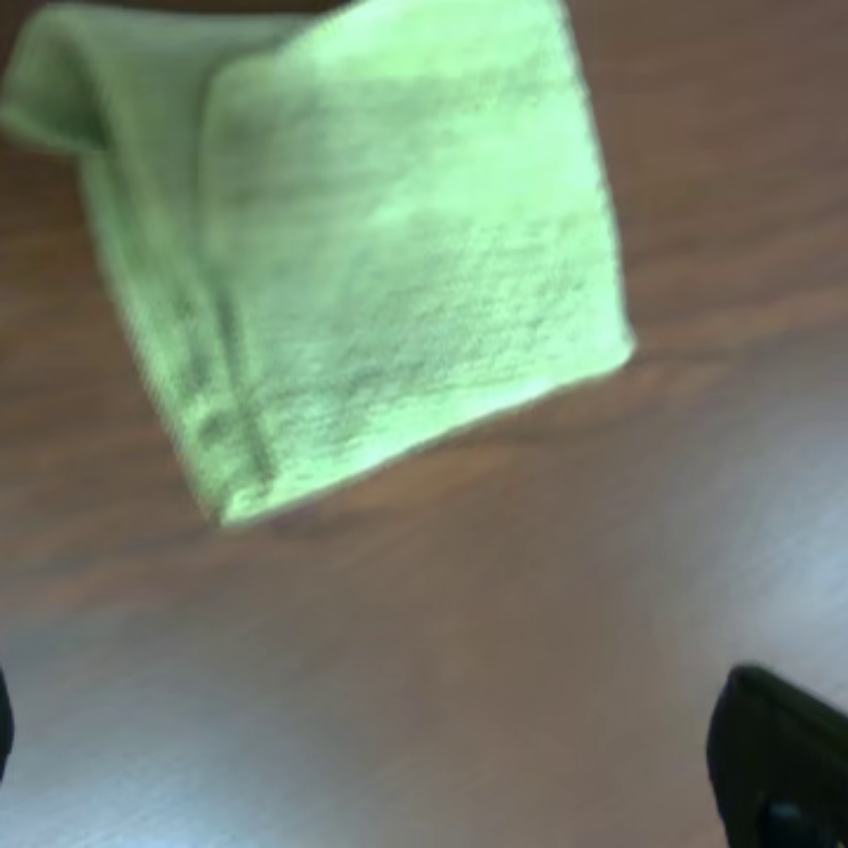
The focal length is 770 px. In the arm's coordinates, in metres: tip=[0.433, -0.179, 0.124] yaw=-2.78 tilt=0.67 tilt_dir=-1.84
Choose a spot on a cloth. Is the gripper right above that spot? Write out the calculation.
Cloth: at (352, 220)
Where the gripper would land: (150, 571)
Error right in the picture ≈ 0.041 m
Error up in the picture ≈ 0.095 m
Picture right, in the arm's axes = (cos(yaw), sin(yaw)) = (cos(-2.78), sin(-2.78)) = (-0.935, -0.354)
Picture up, in the arm's axes = (-sin(yaw), cos(yaw)) = (0.354, -0.935)
Move = error right * picture right + error up * picture up = 0.041 * (-0.935, -0.354) + 0.095 * (0.354, -0.935) = (-0.005, -0.103) m
Goal = tip + move = (0.433, -0.179) + (-0.005, -0.103) = (0.428, -0.282) m
Distance to move = sqrt((-0.005)^2 + (-0.103)^2) = 0.103 m
Lined up (within 0.02 m)? 0.103 >= 0.02, so no
